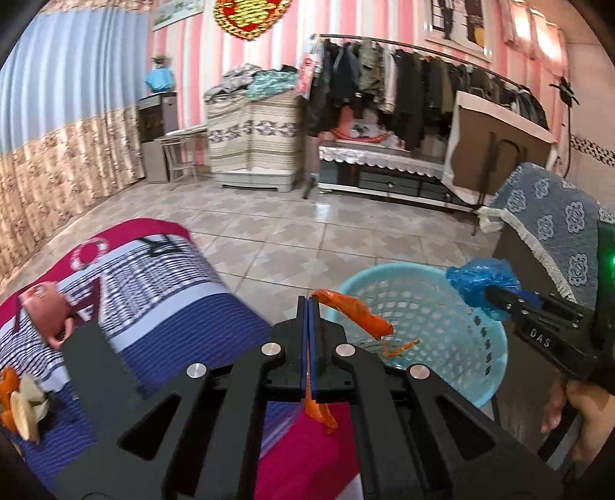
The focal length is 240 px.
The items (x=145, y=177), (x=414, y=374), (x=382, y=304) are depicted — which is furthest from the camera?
(x=145, y=177)

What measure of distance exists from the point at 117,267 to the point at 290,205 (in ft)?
4.93

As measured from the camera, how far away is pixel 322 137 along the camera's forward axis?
6.365 ft

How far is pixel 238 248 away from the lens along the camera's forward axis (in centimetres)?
125.8

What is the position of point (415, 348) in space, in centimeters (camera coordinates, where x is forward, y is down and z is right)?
(39.9, 20.3, 21.1)

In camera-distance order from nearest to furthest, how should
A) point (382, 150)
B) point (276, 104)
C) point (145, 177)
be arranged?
point (276, 104), point (382, 150), point (145, 177)

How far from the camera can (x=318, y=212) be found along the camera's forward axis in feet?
5.45

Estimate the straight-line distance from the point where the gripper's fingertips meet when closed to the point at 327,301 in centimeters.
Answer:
1.3

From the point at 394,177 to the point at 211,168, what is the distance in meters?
1.58

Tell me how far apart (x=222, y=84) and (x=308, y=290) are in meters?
1.68

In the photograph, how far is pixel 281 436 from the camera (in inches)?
5.62

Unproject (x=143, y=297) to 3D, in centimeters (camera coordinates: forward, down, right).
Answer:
(24.8, 6.8, -21.2)

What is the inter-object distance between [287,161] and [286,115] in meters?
0.37

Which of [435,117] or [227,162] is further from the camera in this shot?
[227,162]

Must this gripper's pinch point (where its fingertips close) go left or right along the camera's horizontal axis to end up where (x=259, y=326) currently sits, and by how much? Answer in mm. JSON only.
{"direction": "left", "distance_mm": 54}

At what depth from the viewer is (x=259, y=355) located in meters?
0.07

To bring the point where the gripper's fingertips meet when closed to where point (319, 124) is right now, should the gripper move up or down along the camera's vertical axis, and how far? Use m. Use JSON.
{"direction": "up", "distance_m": 0.886}

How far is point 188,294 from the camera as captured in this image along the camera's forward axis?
0.866ft

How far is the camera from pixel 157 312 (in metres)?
0.23

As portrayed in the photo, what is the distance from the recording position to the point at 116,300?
0.792 ft

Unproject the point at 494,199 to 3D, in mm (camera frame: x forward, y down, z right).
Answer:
(626, -156, 648)

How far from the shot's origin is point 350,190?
6.221 feet

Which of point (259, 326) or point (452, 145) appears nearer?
point (259, 326)

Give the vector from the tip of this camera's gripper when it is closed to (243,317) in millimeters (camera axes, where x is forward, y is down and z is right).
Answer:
(129, 50, -74)

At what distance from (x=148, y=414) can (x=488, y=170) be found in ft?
6.46

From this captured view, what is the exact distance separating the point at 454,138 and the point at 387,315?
1.51 metres
